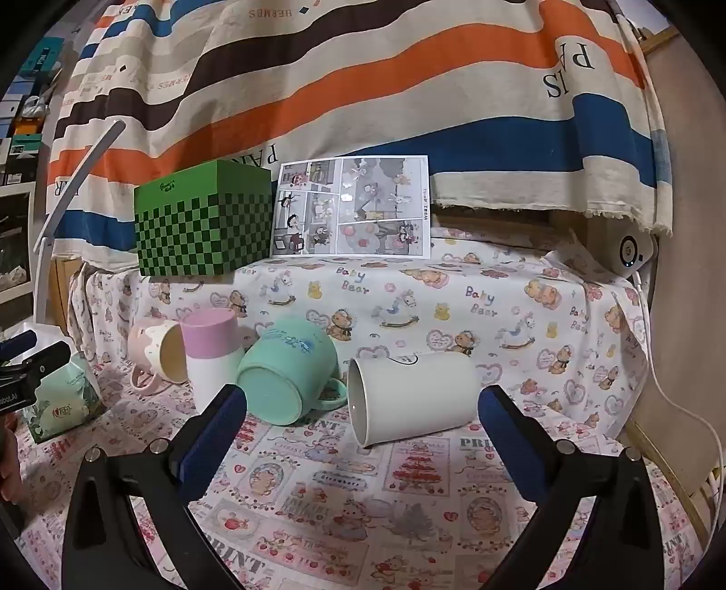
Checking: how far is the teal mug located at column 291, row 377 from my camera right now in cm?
23.2cm.
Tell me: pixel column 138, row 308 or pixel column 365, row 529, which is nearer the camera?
Pixel column 365, row 529.
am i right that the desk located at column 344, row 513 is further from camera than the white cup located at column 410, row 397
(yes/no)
No.
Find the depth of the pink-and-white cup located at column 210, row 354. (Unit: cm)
24.4cm.
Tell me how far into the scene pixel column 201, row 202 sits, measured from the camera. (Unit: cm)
26.2cm.
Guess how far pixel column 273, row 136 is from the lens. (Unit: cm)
38.0cm.
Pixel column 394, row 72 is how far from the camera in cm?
30.1cm.
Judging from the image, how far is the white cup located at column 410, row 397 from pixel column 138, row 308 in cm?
43.1cm.
